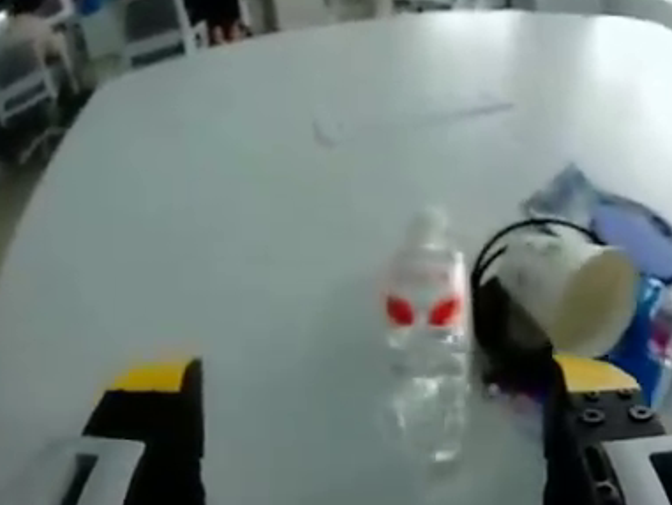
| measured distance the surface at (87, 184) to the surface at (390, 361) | 44.6cm |
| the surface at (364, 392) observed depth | 22.2cm |
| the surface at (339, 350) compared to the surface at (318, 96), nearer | the surface at (339, 350) |
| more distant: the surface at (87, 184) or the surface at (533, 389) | the surface at (87, 184) |
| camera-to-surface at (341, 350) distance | 24.5cm |
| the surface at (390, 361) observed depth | 23.5cm |
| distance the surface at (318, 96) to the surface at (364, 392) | 43.5cm |
